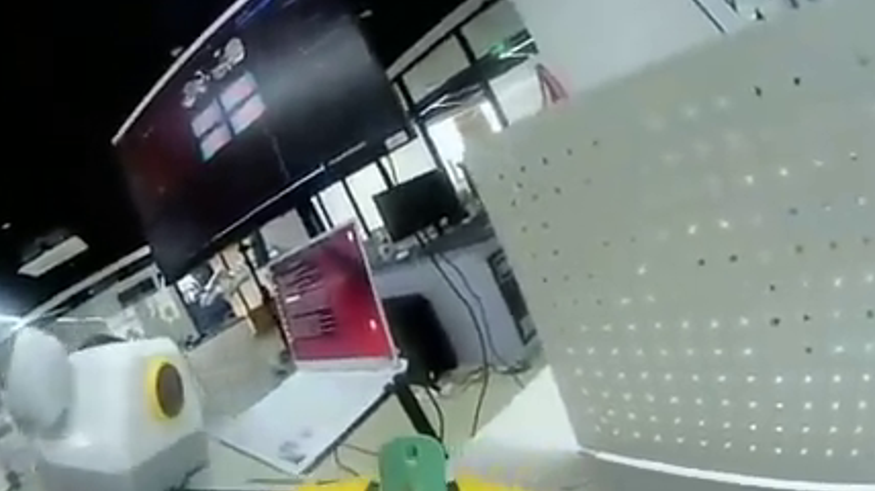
Moving the monitor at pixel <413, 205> toward the perforated plate at pixel <769, 240>: is that a move to the left or to the right in this view?
A) left
B) right
B
Is the monitor small enough across to fit between gripper fingers set to 67 cm?
A) No
B) Yes
B
The perforated plate at pixel <769, 240> stays put; to reach it, must the monitor move farther from the camera or closer to it?
A) closer
B) farther
A
